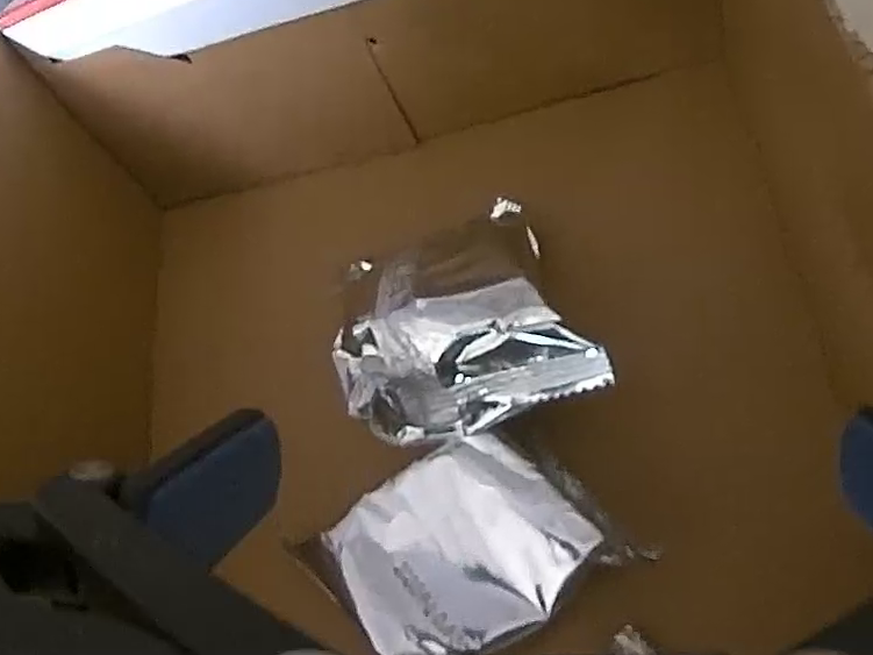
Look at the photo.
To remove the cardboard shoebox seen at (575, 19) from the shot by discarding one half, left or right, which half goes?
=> Right.
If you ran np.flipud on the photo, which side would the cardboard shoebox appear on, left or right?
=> Right.
